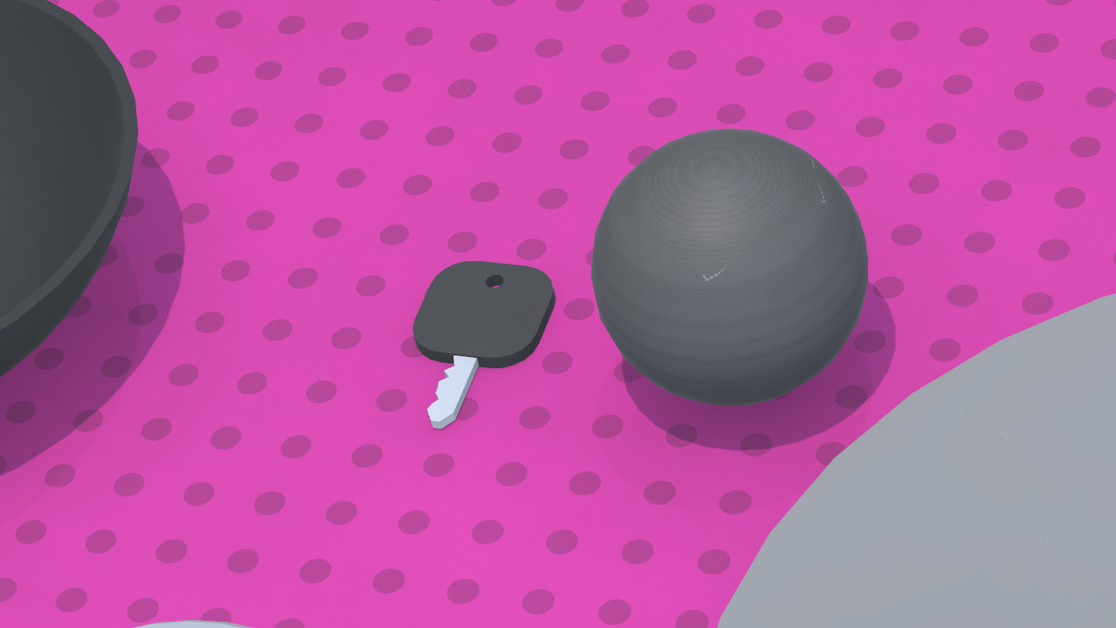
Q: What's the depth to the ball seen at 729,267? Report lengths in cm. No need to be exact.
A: 77
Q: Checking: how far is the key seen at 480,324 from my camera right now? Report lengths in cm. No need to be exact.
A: 83
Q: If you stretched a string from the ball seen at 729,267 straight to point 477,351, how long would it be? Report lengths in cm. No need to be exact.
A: 8
